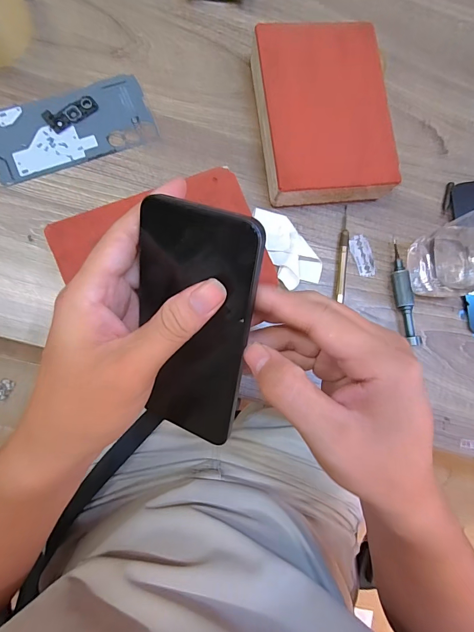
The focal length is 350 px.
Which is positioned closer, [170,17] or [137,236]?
[137,236]

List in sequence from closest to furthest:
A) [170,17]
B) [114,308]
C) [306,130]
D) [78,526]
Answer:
[114,308] < [306,130] < [170,17] < [78,526]

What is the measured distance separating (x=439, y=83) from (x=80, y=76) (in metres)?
0.37

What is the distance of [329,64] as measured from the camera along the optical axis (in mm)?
325

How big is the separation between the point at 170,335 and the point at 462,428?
30.9cm

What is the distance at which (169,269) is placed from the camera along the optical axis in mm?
244

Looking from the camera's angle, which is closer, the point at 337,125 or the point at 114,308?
the point at 114,308

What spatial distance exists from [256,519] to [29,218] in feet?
1.20

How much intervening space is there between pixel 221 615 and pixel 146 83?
1.529ft

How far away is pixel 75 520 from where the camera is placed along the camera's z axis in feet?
1.31

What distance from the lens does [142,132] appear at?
13.08 inches

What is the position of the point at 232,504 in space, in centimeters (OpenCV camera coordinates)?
(-0.5, 20.1, 37.1)

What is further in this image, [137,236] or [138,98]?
[138,98]

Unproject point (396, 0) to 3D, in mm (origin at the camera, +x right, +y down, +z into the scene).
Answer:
(175, -345, 381)

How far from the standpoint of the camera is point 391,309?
13.38 inches

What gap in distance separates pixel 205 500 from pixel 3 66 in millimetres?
465

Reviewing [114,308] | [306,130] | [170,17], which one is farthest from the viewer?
[170,17]

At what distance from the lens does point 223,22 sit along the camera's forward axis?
355 mm

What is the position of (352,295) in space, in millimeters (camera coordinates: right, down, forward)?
(113, -20, 340)

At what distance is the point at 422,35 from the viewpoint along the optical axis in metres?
0.38

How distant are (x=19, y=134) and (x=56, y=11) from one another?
13.1 cm

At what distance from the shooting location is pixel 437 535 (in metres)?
0.21

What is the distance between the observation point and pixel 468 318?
34.7 centimetres
